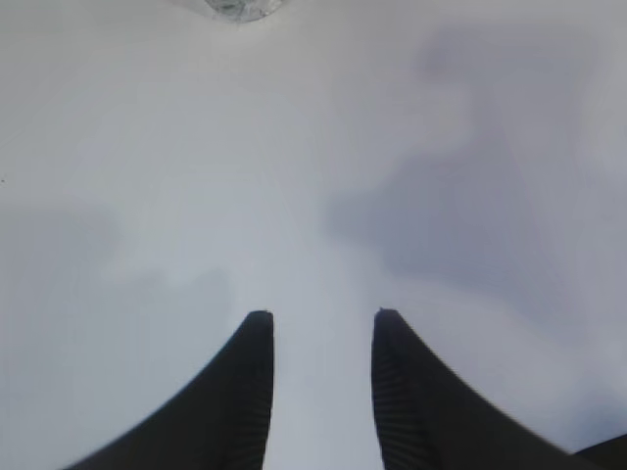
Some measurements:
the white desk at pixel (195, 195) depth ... 27.5 centimeters
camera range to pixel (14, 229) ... 28.3 centimeters
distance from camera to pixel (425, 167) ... 26.5 centimeters
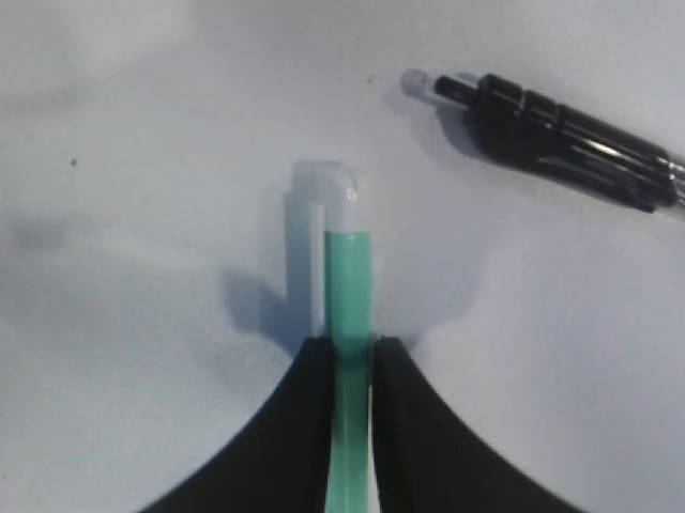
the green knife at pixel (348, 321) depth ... 11.7 centimeters
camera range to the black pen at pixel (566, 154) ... 11.2 centimeters
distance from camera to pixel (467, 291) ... 12.5 centimeters
